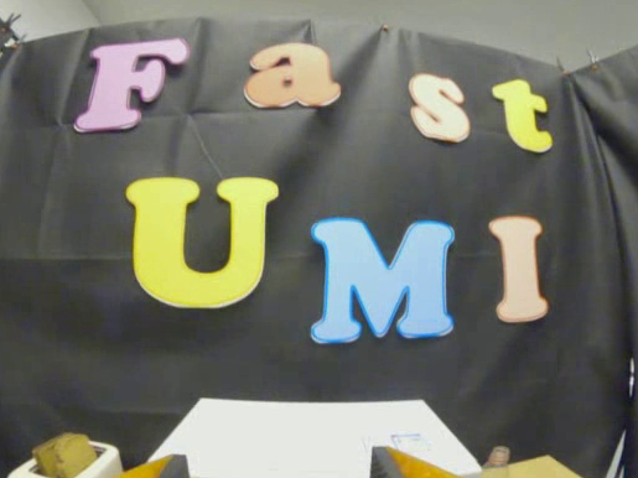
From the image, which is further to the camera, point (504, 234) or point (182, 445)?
point (504, 234)

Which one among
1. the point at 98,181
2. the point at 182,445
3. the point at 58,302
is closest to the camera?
the point at 182,445

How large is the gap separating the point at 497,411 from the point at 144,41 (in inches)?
59.23

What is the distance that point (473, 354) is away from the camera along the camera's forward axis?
86.4cm

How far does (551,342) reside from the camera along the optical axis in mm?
892

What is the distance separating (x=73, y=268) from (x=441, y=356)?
0.862m

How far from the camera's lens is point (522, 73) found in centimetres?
116.3

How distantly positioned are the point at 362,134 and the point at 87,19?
2.242 meters

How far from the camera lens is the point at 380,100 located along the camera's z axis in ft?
3.341

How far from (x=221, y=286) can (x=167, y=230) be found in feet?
0.599

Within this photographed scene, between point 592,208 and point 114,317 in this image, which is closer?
point 114,317

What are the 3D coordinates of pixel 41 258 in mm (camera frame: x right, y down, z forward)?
(-608, 33, 718)

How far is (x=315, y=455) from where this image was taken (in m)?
0.440

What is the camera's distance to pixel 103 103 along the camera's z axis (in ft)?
2.880

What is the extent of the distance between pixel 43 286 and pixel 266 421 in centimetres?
58.0

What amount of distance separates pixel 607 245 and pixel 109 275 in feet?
4.407

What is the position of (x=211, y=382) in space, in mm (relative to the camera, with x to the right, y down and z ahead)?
(-222, 337, 753)

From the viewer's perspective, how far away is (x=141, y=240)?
0.792 m

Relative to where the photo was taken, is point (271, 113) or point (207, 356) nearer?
point (207, 356)

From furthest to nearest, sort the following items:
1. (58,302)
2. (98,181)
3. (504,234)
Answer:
(504,234) → (98,181) → (58,302)

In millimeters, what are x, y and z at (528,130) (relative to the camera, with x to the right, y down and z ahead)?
(664, -400, 1089)

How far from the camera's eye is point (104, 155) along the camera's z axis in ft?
2.742

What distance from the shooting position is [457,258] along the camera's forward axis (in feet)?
3.032
